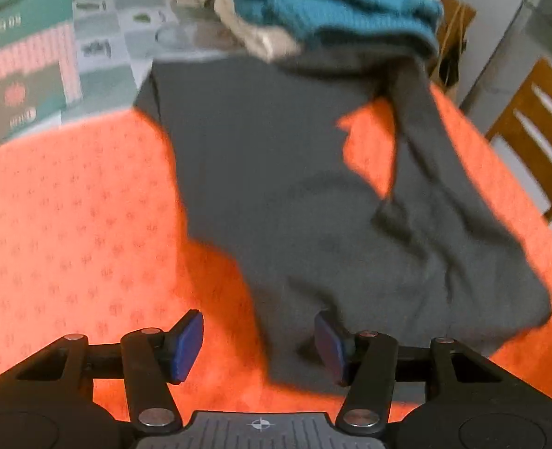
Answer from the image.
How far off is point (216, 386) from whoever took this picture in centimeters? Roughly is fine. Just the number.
21
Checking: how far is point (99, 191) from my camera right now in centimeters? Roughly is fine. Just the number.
28
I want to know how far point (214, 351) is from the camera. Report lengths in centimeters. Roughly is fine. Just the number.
23
